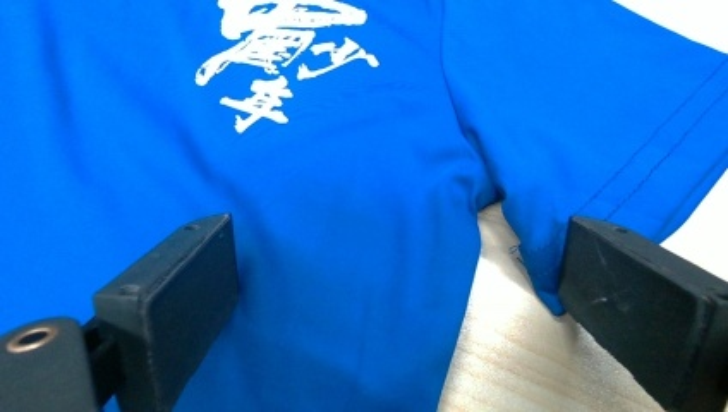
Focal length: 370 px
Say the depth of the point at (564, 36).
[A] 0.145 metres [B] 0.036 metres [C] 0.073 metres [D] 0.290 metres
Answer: A
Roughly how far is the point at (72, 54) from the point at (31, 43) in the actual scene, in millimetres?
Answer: 19 millimetres.
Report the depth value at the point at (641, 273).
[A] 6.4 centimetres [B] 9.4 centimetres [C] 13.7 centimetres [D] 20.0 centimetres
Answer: A
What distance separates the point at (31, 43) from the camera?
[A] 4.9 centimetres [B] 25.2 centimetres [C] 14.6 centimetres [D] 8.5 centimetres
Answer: C
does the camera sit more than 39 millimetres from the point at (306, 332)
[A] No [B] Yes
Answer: B
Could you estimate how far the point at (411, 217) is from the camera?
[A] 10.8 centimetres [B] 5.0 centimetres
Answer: A
